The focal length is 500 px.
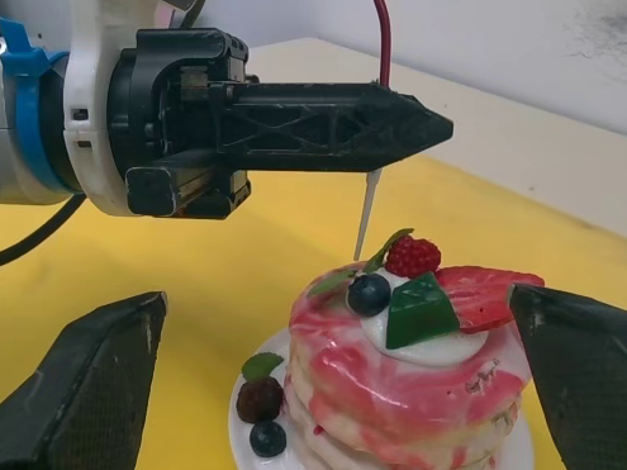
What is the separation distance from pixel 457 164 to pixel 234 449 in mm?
349

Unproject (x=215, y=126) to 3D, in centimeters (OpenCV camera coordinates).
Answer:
(-3.2, -3.5, 16.2)

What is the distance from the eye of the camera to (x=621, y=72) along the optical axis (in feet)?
1.848

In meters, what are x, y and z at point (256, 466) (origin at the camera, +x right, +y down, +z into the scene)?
(-0.022, 0.088, 0.183)

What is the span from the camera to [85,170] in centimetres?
15.8

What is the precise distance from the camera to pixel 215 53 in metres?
0.155

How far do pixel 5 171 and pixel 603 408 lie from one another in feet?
0.613

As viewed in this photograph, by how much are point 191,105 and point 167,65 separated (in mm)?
14

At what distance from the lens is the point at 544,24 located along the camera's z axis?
60.6 centimetres

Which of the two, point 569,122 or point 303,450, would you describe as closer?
point 303,450

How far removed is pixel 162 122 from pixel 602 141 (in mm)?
535

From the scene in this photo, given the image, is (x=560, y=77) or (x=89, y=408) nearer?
(x=89, y=408)

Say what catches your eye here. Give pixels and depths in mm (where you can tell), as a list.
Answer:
- candle (385, 44)
- cake (399, 370): 154 mm

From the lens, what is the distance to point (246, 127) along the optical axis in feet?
0.531

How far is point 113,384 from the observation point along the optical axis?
7.2 centimetres

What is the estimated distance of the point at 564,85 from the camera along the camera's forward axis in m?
0.609

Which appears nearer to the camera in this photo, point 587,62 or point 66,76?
point 66,76

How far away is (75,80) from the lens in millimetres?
148
